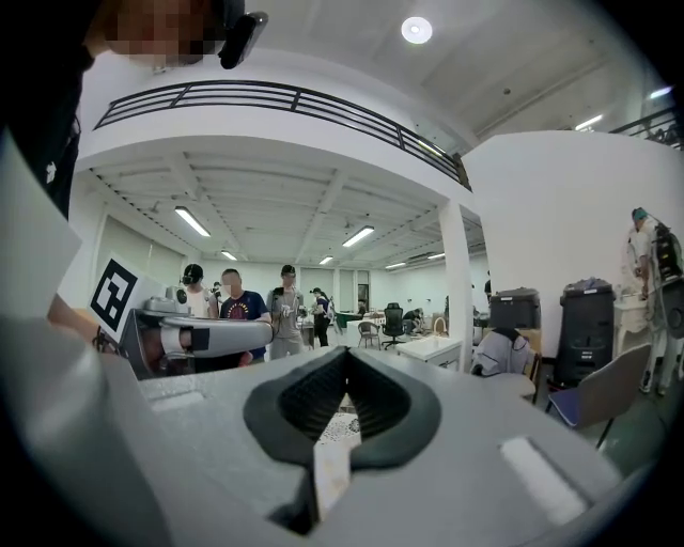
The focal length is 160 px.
Say the depth of point column 239, row 245. Use a full sentence. Answer: Point column 239, row 245 appears at a camera distance of 4.15m.
Is it point column 212, row 161 or point column 405, row 266 that's farther from the camera? Use a full sentence. Answer: Seen from the camera, of point column 212, row 161 and point column 405, row 266 the further one is point column 405, row 266.
Checking: how far is point column 481, row 310 from point column 405, row 266? Use a full sentence. Answer: Going straight from point column 481, row 310 to point column 405, row 266 covers 2.77m.
Of point column 394, row 262 and point column 279, row 233, which one is farther from the camera? Use a full sentence. Answer: From the camera's viewpoint, the farther of point column 279, row 233 and point column 394, row 262 is point column 394, row 262.
need distance point column 394, row 262 to point column 212, row 161
Use a full sentence. Answer: A straight line from point column 394, row 262 to point column 212, row 161 would be 5.12m long.
Depth-wise, which is further back, point column 488, row 224 or point column 481, row 310? Use a full sentence. Answer: Between point column 488, row 224 and point column 481, row 310, the one lying at greater depth is point column 481, row 310.
